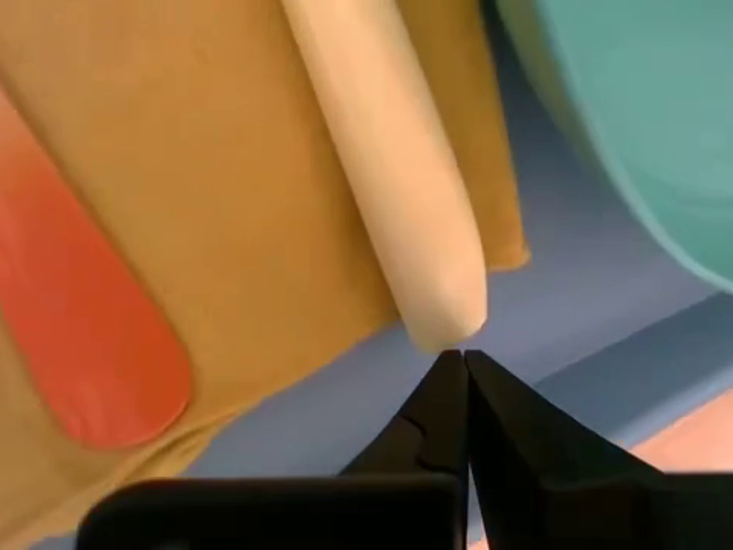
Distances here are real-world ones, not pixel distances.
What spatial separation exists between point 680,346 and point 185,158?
5.96 inches

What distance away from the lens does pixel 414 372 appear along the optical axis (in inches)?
4.78

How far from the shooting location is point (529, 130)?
0.364ft

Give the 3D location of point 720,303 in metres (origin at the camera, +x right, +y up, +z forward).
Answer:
(0.123, -0.010, 0.161)

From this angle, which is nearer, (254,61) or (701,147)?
(254,61)

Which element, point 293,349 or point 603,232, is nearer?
point 293,349

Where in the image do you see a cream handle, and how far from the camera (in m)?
[385, 153], 0.088 m

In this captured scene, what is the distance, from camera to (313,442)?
11.7 centimetres

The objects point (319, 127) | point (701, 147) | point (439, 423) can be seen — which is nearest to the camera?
point (439, 423)

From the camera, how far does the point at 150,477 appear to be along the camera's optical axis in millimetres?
99

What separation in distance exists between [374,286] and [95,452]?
2.39 inches

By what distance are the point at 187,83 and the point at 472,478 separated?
3.37 inches

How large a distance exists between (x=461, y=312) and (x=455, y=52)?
52 mm

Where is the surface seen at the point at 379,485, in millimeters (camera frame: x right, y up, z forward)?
(1, -15, 36)

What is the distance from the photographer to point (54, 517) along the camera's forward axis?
0.095 meters

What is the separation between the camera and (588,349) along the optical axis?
0.481ft

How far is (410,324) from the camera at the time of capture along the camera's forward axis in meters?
0.107

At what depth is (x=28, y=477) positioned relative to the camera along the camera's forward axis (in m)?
0.090
